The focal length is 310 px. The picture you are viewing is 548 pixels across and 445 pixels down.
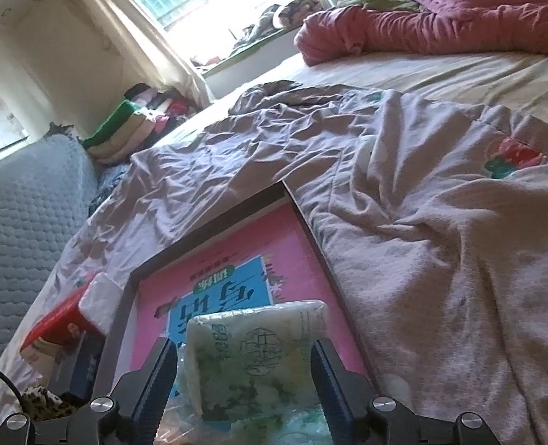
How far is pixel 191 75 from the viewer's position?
2411 millimetres

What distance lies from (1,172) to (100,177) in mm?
714

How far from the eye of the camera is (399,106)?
37.0 cm

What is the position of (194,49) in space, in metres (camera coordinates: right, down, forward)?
(-0.857, -2.058, 3.095)

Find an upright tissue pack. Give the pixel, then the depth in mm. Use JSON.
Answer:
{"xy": [257, 352], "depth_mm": 127}

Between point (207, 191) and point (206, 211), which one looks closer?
point (206, 211)

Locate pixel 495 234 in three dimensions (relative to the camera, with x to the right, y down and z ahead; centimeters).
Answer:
(14.6, 0.2, 16.4)

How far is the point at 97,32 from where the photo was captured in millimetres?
2158

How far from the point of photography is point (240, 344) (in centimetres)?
12.8

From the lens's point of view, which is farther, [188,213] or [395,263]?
[188,213]

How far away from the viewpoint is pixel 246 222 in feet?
1.15

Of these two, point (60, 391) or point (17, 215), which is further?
point (17, 215)

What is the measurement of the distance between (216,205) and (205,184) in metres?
0.17

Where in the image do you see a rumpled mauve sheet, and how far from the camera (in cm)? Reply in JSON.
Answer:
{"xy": [476, 248], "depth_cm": 15.6}

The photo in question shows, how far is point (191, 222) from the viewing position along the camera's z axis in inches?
16.88

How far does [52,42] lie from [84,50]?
394 millimetres

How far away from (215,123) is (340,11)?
587 millimetres

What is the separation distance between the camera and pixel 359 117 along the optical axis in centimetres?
42.8

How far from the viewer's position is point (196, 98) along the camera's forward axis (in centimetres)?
249.1
